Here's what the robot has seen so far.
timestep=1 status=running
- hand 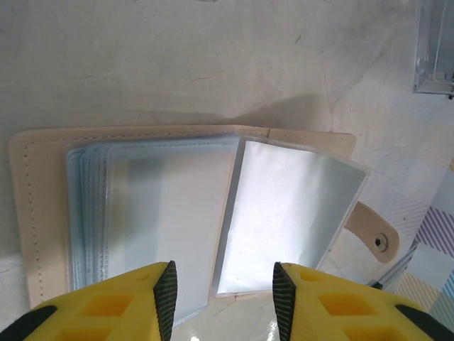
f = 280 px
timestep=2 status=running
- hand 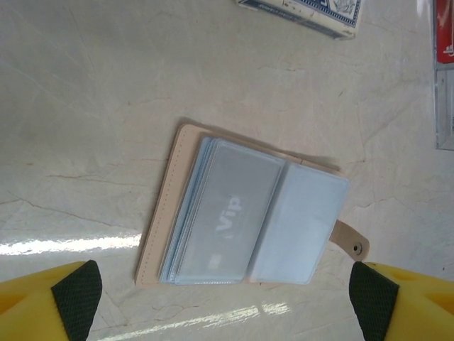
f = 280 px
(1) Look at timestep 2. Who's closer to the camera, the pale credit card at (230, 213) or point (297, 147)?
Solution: the pale credit card at (230, 213)
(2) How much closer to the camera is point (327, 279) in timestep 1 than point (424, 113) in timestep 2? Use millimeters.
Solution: 216 mm
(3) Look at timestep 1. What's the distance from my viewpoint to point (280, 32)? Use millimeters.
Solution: about 127 mm
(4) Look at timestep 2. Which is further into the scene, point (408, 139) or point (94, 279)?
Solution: point (408, 139)
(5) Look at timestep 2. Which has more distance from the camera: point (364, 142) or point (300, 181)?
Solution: point (364, 142)
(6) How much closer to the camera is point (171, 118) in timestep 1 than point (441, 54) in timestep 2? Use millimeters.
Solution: 157 mm
